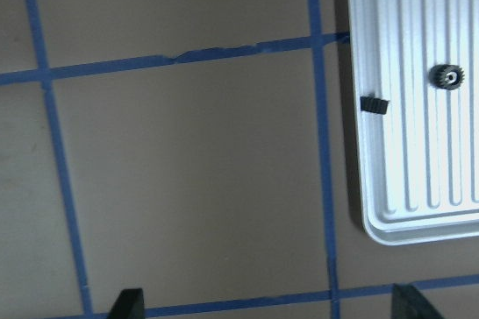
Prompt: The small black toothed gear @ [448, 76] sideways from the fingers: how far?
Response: right 17.2 centimetres

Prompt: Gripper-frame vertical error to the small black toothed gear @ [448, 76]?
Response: up 9.8 centimetres

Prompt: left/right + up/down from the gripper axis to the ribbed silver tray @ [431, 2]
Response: right 15.3 centimetres, then up 16.0 centimetres

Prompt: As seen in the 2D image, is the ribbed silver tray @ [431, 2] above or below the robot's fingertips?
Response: above

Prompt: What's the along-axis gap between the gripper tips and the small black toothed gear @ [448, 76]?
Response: around 20.4 centimetres

